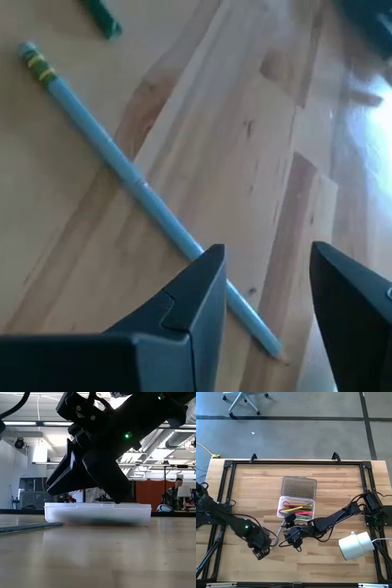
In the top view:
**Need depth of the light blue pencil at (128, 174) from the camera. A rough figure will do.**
158 mm

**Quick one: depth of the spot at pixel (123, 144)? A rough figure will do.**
164 mm

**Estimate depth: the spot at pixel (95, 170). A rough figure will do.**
153 mm

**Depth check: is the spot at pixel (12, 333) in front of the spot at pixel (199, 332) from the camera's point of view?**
No

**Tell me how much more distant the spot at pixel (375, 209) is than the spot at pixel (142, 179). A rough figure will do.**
101 mm

